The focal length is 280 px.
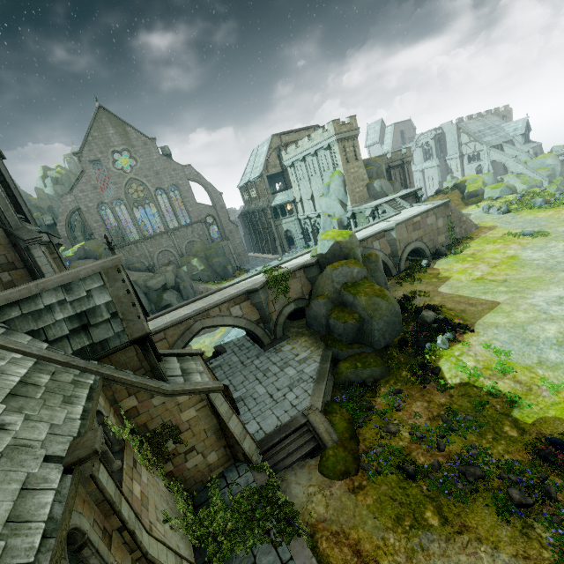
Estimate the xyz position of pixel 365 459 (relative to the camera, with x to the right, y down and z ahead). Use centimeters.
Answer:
(368, 784, 1245)

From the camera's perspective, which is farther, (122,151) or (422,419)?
(122,151)

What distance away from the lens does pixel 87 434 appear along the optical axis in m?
6.56

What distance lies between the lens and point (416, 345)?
1653 cm

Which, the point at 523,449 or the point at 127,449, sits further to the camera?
the point at 523,449

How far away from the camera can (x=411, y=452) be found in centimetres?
1214

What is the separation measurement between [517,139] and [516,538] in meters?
81.3

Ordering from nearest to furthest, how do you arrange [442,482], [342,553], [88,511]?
1. [88,511]
2. [342,553]
3. [442,482]

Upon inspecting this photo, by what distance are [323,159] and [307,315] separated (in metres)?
25.5

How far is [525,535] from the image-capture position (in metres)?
8.68

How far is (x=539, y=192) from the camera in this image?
34.7m

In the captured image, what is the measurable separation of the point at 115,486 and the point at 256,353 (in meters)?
15.1

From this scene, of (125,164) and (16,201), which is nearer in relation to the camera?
(16,201)

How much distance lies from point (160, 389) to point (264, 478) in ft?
18.9

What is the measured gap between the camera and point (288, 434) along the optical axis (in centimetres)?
1370

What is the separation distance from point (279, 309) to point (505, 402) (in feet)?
47.4

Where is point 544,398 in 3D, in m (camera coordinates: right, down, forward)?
(11.29, 5.03, 12.14)

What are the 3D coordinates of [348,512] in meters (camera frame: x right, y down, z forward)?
(2.52, 8.72, 10.67)

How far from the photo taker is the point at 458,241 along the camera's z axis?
3078 cm

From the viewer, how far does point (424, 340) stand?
16.2m

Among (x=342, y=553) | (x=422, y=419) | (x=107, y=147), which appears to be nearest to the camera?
(x=342, y=553)

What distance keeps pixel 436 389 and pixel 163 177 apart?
4871cm

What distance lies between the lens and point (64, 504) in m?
5.07
